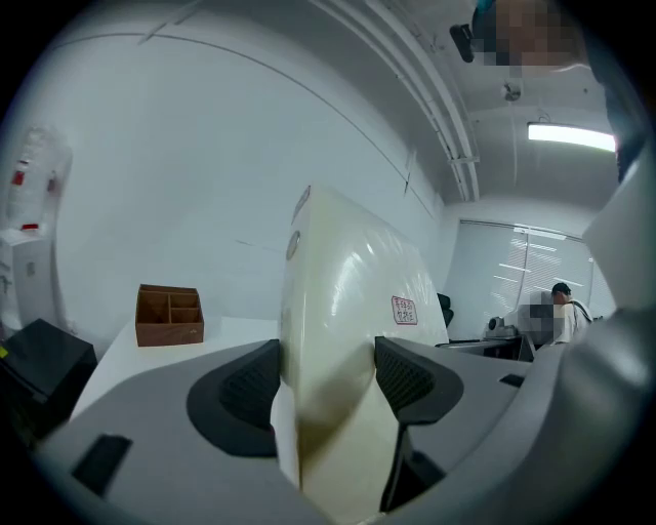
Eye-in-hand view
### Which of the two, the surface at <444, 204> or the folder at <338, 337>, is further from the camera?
The surface at <444, 204>

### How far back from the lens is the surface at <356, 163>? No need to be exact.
About 104 centimeters

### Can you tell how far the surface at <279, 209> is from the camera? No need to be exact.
About 81 centimeters

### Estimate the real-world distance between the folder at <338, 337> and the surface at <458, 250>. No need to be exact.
About 267 centimeters

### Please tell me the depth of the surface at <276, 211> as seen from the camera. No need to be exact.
About 80 centimeters

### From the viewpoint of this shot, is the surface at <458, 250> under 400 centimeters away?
Yes

